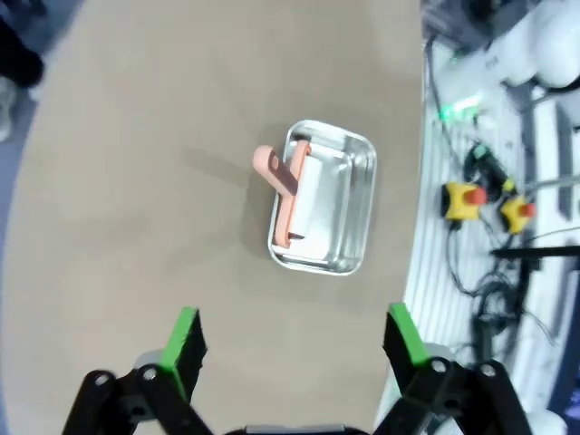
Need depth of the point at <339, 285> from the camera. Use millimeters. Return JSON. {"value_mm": 465}
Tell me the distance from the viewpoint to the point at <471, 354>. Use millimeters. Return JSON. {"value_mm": 730}
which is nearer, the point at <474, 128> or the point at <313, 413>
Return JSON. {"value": "point at <313, 413>"}
